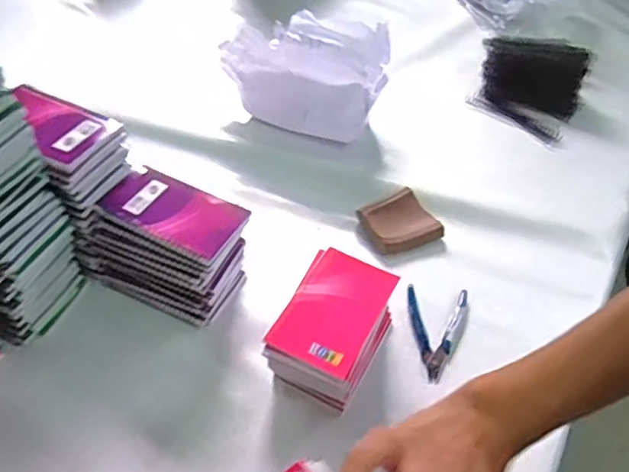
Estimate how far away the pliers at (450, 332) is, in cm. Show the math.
Edge pixels: (411, 284), (436, 382)
True size across the view ~ 11.7 cm
Size in pixels = sqrt((436 - 411)**2 + (382 - 284)**2) = 101 px
Focal length ~ 590 px
Depth = focal length * true size / size in pixels = 590 * 11.7 / 101 = 68.3 cm
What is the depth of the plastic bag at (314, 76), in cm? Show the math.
Edge pixels: (220, 60), (389, 60)
True size across the view ~ 26.1 cm
Size in pixels = 389 - 220 = 169 px
Depth = focal length * true size / size in pixels = 590 * 26.1 / 169 = 91.1 cm
